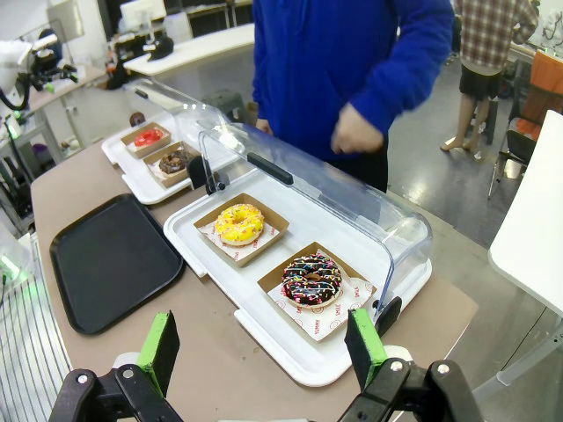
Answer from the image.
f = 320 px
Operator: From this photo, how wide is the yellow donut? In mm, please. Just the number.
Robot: 89
